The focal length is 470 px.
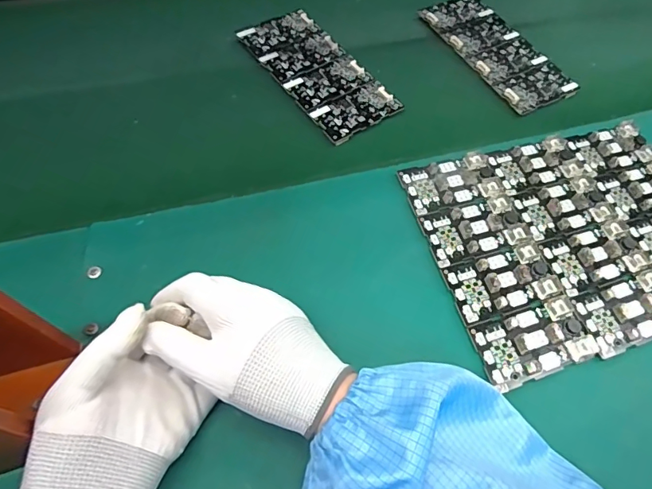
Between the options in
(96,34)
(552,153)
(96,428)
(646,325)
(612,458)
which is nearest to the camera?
(96,428)

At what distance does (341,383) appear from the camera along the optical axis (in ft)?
1.041

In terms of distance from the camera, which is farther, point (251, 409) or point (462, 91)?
point (462, 91)

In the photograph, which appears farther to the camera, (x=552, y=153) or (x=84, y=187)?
(x=84, y=187)

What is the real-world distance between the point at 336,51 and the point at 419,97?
13.1 centimetres

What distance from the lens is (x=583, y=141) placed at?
0.483 m

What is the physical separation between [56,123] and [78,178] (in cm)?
9.0

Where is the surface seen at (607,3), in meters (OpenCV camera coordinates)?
(0.426, -0.366, 0.638)

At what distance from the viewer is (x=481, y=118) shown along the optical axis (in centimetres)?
52.8

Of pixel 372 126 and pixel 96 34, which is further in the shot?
pixel 96 34

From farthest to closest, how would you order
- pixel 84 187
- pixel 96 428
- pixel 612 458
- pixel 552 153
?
pixel 84 187
pixel 552 153
pixel 612 458
pixel 96 428

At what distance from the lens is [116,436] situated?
1.073 feet

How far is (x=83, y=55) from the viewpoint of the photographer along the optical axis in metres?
0.618

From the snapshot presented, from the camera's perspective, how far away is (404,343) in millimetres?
402

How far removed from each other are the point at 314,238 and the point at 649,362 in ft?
1.016

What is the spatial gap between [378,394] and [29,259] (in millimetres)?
341

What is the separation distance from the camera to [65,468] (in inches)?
12.10

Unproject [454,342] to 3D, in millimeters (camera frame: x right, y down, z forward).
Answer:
(108, 81, 393)

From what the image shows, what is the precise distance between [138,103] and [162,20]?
120mm

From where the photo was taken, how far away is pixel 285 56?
1.923ft

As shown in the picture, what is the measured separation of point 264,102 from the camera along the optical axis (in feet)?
1.817

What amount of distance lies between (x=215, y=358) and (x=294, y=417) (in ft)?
0.211

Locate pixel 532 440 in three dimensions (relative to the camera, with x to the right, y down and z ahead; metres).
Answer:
(0.151, 0.142, 0.343)
